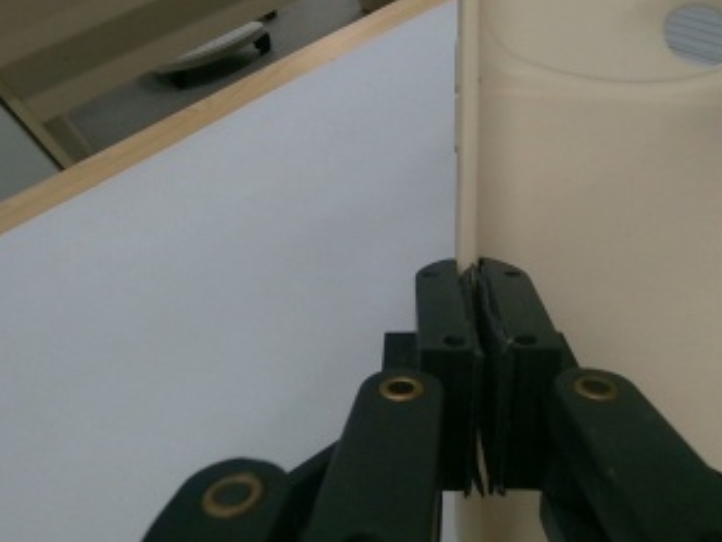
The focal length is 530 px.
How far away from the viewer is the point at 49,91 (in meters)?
1.28

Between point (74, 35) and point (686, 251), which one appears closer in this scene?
point (686, 251)

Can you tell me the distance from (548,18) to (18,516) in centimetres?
26.4

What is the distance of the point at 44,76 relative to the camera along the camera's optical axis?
49.48 inches

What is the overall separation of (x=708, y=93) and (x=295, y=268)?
0.20m

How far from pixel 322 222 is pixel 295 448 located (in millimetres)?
131

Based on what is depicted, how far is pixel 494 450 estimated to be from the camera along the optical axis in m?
0.07

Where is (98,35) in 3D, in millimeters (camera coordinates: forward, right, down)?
(1260, -591, -535)

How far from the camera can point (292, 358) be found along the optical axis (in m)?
0.24

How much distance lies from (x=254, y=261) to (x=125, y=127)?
183.0 centimetres

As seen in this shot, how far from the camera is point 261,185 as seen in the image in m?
0.34

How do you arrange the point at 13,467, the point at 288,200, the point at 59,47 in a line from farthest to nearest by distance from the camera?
the point at 59,47, the point at 288,200, the point at 13,467

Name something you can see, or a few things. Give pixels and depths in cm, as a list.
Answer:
- case (638, 227): 10.6 cm

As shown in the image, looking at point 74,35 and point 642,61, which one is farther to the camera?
point 74,35

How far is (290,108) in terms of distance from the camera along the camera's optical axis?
39.6cm

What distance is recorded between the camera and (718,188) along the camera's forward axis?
107mm

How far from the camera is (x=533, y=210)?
0.356ft

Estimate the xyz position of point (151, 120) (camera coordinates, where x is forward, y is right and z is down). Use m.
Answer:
(1.865, -0.701, -0.510)
